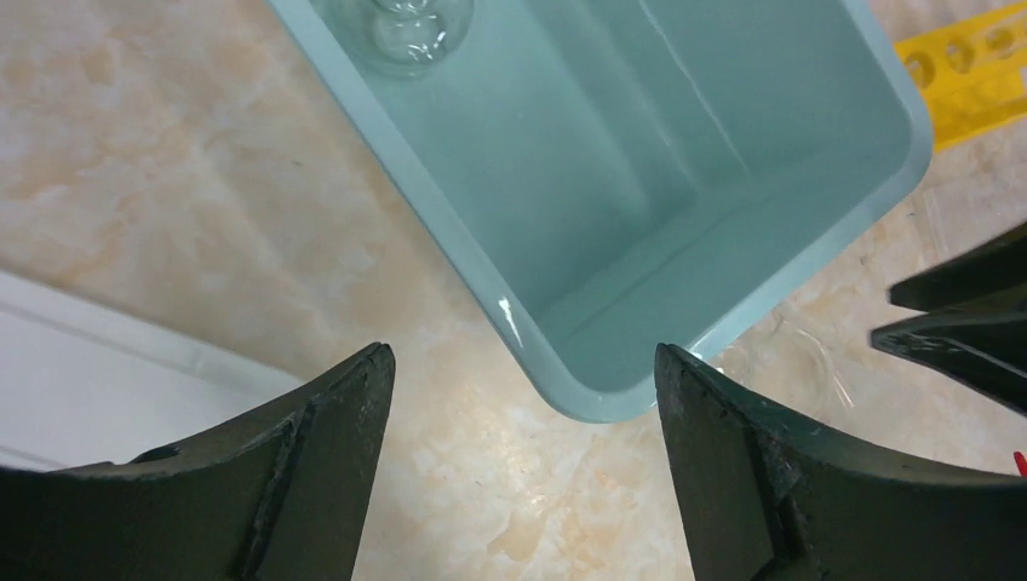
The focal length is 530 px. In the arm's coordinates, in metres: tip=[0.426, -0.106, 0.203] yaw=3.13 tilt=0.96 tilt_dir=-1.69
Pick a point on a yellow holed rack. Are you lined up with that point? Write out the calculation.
Yellow holed rack: pixel (982, 51)
Going straight down, the gripper lands at: (503, 352)
Gap right in the image ≈ 0.303 m
Gap up in the image ≈ 0.181 m
Image right, in the arm's axes = (cos(yaw), sin(yaw)) = (cos(3.13), sin(3.13)) = (-1.000, 0.012)
Image up, in the arm's axes = (-sin(yaw), cos(yaw)) = (-0.012, -1.000)
Move = gap right × image right + gap up × image up = 0.303 × (-1.000, 0.012) + 0.181 × (-0.012, -1.000) = (-0.305, -0.177) m
New position = tip + move = (0.426, -0.106) + (-0.305, -0.177) = (0.121, -0.283) m
Distance to move = √((-0.305)² + (-0.177)²) = 0.353 m
Lined up (within 0.02 m)? 0.353 ≥ 0.02, so no
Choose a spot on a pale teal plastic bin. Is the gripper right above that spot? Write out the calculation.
Pale teal plastic bin: pixel (647, 150)
Going straight down, the gripper lands at: (503, 352)
Gap right in the image ≈ 0.115 m
Gap up in the image ≈ 0.131 m
Image right, in the arm's axes = (cos(yaw), sin(yaw)) = (cos(3.13), sin(3.13)) = (-1.000, 0.012)
Image up, in the arm's axes = (-sin(yaw), cos(yaw)) = (-0.012, -1.000)
Move = gap right × image right + gap up × image up = 0.115 × (-1.000, 0.012) + 0.131 × (-0.012, -1.000) = (-0.117, -0.130) m
New position = tip + move = (0.426, -0.106) + (-0.117, -0.130) = (0.309, -0.236) m
Distance to move = √((-0.117)² + (-0.130)²) = 0.175 m
Lined up (within 0.02 m)? 0.175 ≥ 0.02, so no
